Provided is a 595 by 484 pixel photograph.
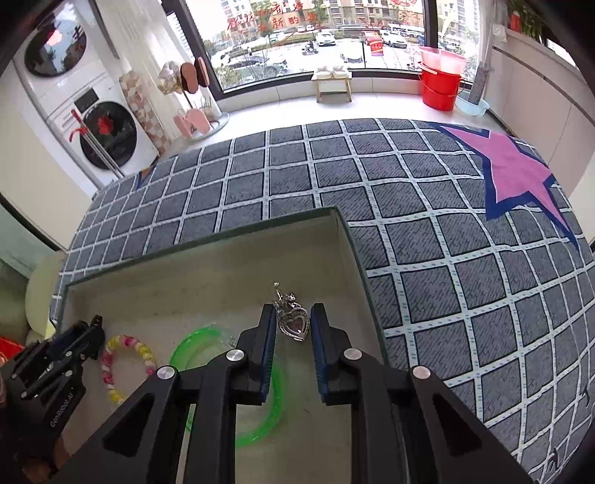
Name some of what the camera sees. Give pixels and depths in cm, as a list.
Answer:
- heart pendant (295, 323): 12.6 cm

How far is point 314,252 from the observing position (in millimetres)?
138

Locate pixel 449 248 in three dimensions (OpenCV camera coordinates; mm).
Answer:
(111, -4, 133)

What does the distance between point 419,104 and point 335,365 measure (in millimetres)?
1826

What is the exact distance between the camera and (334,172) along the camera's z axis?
189 millimetres

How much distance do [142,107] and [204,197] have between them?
1690 mm

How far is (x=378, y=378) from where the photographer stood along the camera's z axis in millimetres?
61

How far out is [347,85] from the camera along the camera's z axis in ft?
4.025

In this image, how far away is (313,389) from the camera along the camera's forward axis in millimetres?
109

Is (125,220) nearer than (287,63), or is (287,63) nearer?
(125,220)

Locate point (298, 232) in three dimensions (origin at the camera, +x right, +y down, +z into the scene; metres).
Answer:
(0.004, -0.012, 0.133)

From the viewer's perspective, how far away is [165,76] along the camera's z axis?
1003mm

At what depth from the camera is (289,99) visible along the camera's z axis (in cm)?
148.3

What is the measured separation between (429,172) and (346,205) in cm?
8.9

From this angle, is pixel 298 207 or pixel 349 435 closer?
pixel 349 435

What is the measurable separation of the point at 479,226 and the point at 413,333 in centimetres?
10.4

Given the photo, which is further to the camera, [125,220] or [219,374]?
[125,220]

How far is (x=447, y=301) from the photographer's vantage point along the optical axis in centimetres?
11.7
